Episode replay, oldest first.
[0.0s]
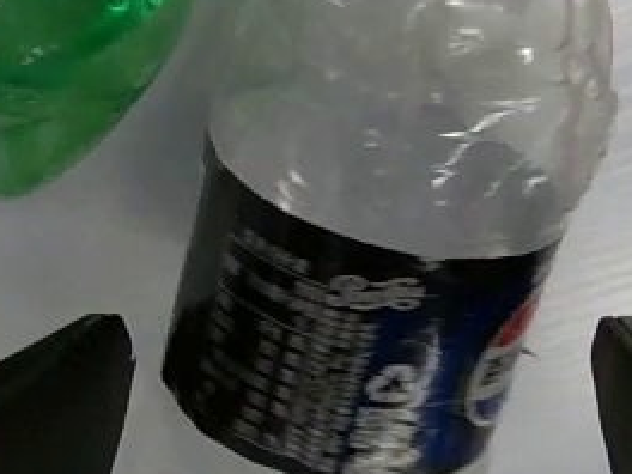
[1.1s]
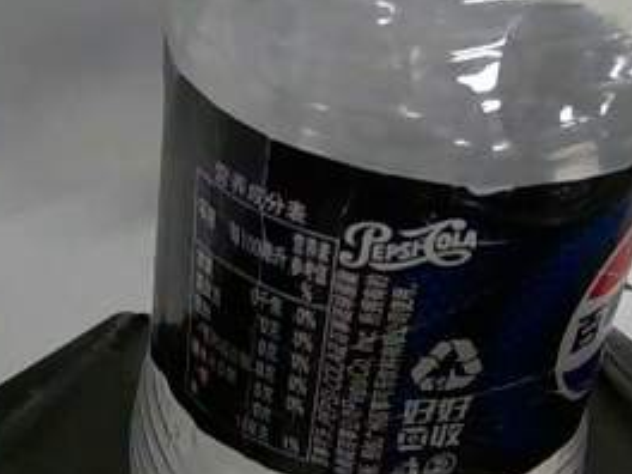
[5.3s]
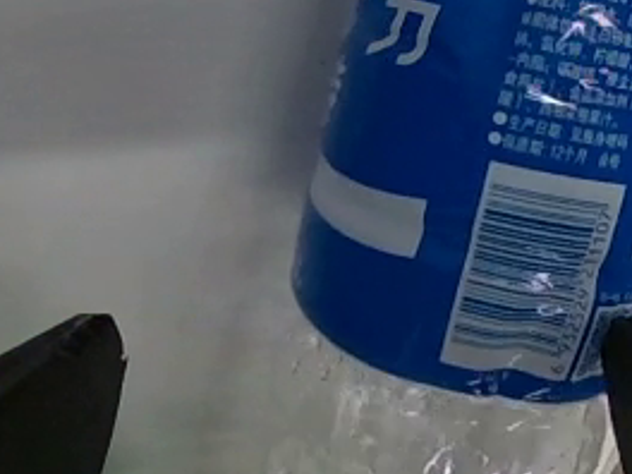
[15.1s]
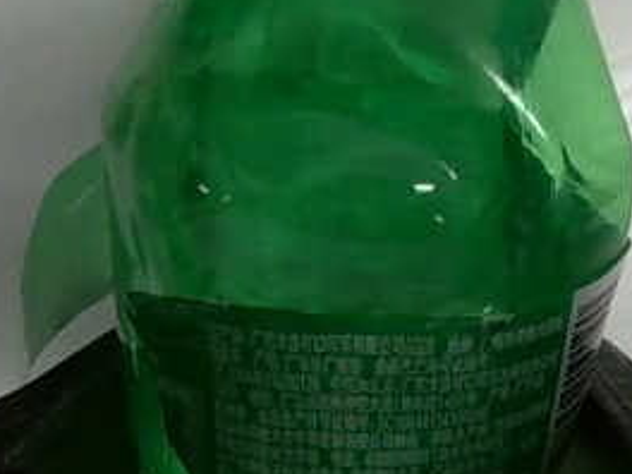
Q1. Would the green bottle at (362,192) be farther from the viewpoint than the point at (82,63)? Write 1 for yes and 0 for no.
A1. 0

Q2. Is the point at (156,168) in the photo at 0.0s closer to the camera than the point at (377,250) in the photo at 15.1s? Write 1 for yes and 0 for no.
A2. 0

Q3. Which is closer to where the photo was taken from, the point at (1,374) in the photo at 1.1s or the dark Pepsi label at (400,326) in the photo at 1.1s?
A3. the dark Pepsi label at (400,326) in the photo at 1.1s

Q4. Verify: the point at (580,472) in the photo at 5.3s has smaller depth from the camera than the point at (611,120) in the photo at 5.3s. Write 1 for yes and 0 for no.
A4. 0

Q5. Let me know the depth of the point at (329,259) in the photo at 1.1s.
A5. ~97 millimetres

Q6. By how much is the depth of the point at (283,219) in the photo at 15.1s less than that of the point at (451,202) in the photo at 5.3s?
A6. 47 millimetres

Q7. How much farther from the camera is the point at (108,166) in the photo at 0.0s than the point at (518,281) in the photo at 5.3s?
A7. 33 millimetres

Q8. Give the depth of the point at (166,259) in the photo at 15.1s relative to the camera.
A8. ~95 millimetres

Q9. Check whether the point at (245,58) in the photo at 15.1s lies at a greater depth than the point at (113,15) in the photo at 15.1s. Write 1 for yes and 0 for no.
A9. 0

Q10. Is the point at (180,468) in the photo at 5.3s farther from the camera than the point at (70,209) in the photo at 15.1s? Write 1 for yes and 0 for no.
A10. 1

